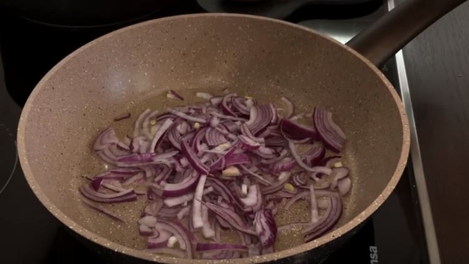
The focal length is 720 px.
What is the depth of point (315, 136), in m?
0.588
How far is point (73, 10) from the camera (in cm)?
62.5
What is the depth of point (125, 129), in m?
0.600
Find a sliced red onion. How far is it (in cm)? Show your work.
Position in the image: (107, 196)
Edges: (80, 192), (136, 198)
Span in the image = √((136 - 80)² + (198 - 192)²) = 56 px
Actual span ≈ 4.2 cm
Depth = focal length × actual span / span in the image = 720 × 4.2 / 56 = 54.0 cm
